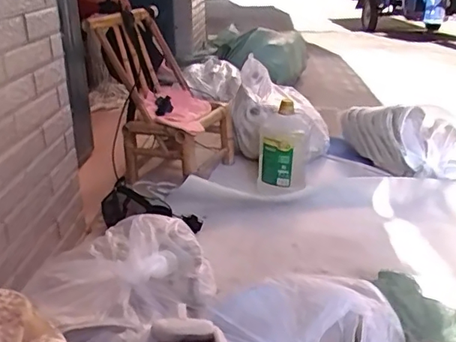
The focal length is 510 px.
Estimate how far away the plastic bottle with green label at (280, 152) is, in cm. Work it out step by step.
Endpoints: (285, 98), (280, 194)
Physical size ≈ 32.7 cm
Size in pixels = sqrt((285 - 280)^2 + (194 - 98)^2) = 96 px
Distance from the camera = focal length * physical size / size in pixels = 510 * 32.7 / 96 = 173.7 cm
